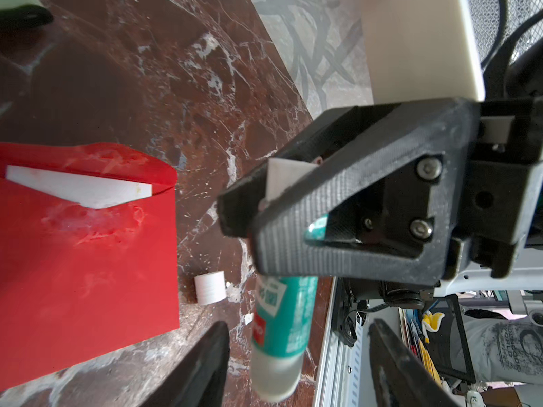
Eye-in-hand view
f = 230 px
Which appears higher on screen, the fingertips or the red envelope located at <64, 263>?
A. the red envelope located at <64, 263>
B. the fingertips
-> A
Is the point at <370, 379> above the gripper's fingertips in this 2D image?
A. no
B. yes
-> A
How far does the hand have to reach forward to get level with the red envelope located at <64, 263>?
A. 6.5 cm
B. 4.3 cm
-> B
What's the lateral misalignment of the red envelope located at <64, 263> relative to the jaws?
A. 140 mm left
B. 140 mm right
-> A
